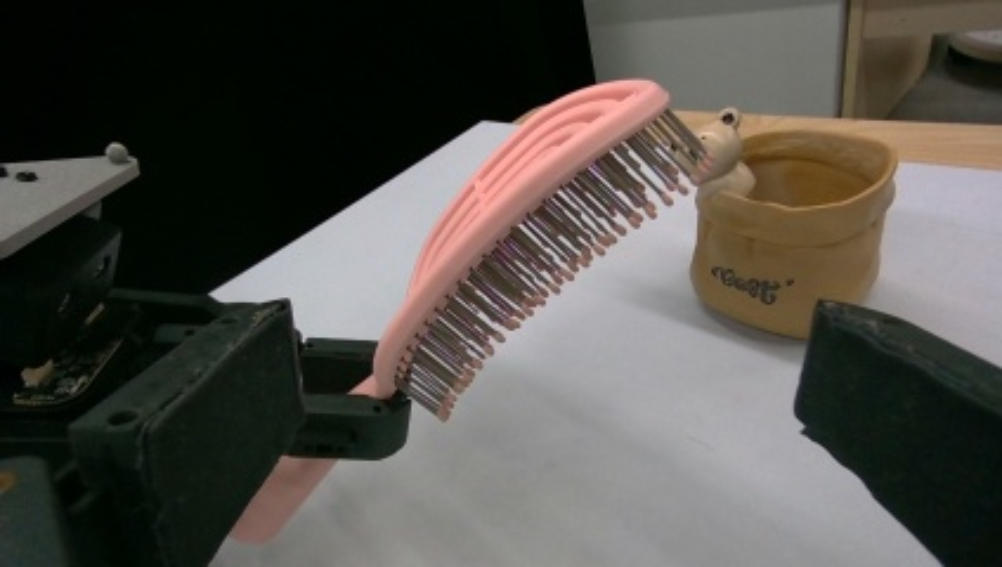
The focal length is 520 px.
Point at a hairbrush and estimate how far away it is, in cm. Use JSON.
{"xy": [575, 178], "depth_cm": 12.5}
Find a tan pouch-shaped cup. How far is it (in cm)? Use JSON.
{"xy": [788, 237], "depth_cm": 21.1}
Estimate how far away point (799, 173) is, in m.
0.254
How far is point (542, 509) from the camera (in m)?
0.219
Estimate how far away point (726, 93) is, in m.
1.442
